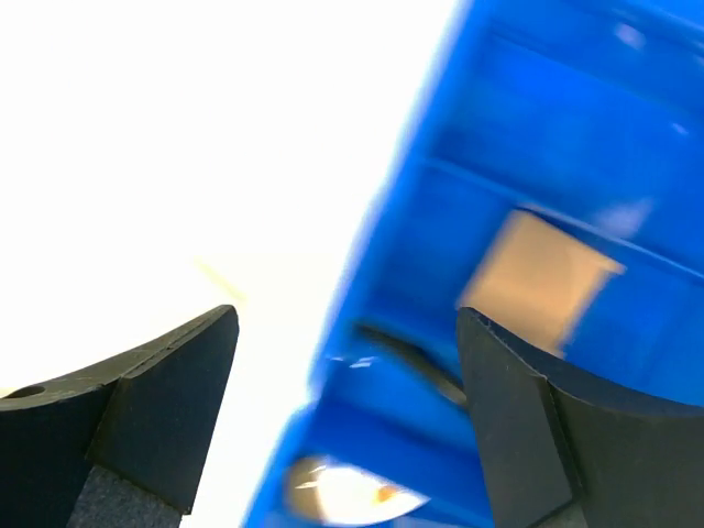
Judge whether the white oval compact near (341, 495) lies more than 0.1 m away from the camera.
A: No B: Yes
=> B
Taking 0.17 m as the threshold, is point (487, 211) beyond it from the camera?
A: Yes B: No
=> A
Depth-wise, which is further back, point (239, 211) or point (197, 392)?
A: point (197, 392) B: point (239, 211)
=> B
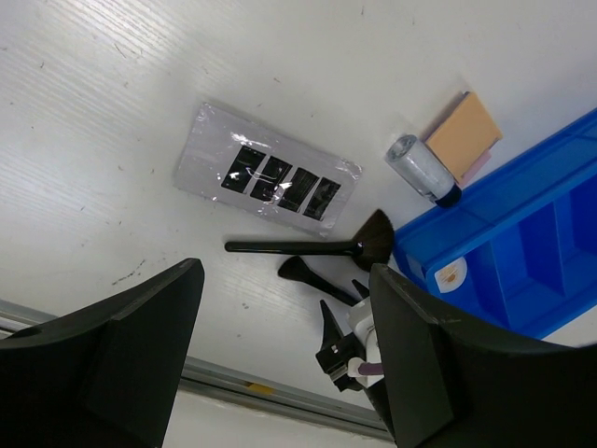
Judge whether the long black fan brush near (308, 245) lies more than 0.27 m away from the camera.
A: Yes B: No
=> A
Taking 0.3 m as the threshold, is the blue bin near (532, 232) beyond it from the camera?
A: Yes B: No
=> A
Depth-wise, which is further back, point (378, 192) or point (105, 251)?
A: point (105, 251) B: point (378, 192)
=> B
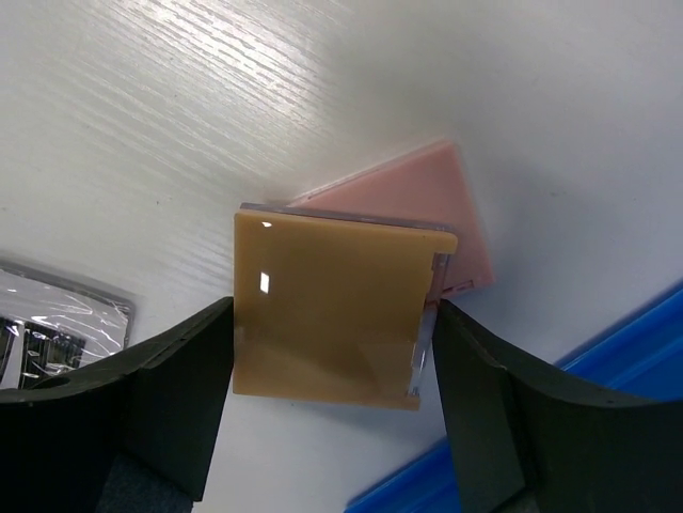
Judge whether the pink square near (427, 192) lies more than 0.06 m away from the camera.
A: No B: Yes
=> B
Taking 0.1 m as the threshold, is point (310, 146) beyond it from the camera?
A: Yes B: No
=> A
